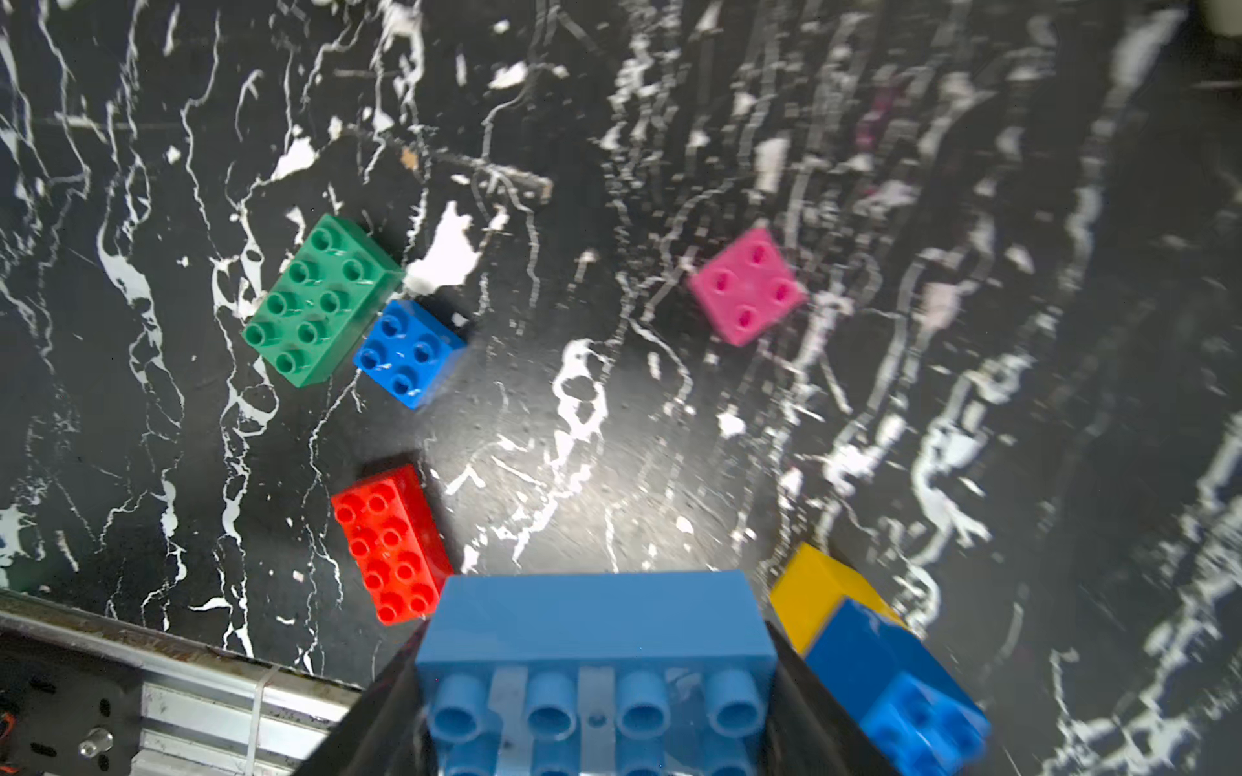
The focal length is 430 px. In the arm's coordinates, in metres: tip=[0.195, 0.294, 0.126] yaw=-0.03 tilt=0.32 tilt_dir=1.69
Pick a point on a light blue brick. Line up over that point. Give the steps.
Light blue brick: pixel (594, 614)
Where the gripper would land: (606, 641)
Gap right in the image ≈ -0.001 m
Gap up in the image ≈ 0.016 m
Image right, in the arm's axes = (cos(yaw), sin(yaw)) = (cos(-0.03), sin(-0.03)) = (1.000, -0.030)
Image up, in the arm's axes = (-sin(yaw), cos(yaw)) = (0.030, 1.000)
Move = gap right × image right + gap up × image up = -0.001 × (1.000, -0.030) + 0.016 × (0.030, 1.000) = (-0.001, 0.016) m
New position = tip + move = (0.195, 0.294) + (-0.001, 0.016) = (0.194, 0.310) m
Distance to move = √((-0.001)² + 0.016²) = 0.016 m
Lined up before moving (within 0.02 m)? 0.016 < 0.02, so yes
